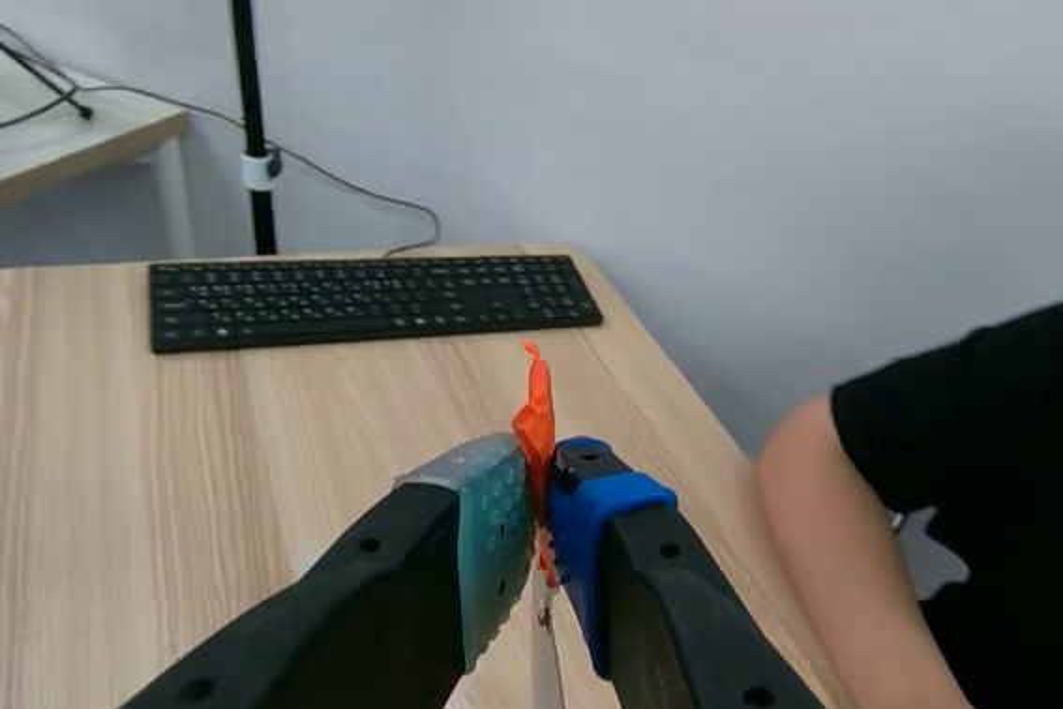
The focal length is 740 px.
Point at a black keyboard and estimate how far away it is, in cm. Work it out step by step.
Position in the image: (207, 304)
Edges: (151, 309), (586, 287)
Span in the image = sqrt((586 - 151)^2 + (309 - 287)^2) = 436 px
Actual span ≈ 40.9 cm
Depth = focal length * actual span / span in the image = 740 * 40.9 / 436 = 69.4 cm
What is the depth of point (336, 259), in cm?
72.9
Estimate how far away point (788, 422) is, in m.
0.631
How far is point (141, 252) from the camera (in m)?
1.029
